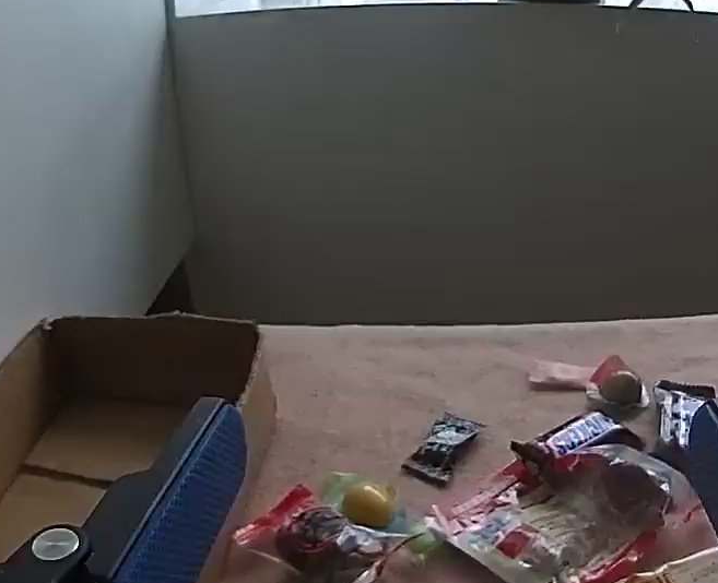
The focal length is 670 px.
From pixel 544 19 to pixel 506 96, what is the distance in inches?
4.34

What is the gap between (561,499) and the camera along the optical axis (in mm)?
338

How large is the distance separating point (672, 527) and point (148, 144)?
699mm

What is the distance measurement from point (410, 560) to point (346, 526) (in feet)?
0.13

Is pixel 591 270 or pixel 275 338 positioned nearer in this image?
pixel 275 338

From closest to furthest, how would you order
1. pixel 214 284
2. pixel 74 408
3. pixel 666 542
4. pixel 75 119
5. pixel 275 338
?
pixel 666 542
pixel 74 408
pixel 275 338
pixel 75 119
pixel 214 284

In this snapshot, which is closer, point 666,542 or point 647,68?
point 666,542

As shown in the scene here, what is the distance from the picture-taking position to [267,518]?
1.104ft

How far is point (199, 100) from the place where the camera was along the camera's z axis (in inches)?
33.43

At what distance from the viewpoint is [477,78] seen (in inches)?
31.29

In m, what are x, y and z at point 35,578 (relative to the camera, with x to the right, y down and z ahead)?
(-0.043, 0.037, 0.074)

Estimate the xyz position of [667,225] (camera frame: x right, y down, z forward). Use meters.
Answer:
(0.425, -0.087, 0.859)

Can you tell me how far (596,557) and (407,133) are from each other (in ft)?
2.11

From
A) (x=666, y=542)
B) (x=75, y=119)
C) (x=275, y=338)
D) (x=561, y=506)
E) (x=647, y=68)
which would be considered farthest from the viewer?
(x=647, y=68)

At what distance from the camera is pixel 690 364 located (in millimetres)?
418

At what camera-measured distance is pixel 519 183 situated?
2.809 ft

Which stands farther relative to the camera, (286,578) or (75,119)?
(75,119)

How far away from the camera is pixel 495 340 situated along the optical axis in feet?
1.54

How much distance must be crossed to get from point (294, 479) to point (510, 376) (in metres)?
0.16

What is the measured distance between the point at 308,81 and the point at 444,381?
51.7cm

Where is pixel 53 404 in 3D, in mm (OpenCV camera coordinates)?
(-207, 78, 415)

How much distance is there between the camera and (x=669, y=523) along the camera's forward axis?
12.19 inches

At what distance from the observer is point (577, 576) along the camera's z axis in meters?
0.28
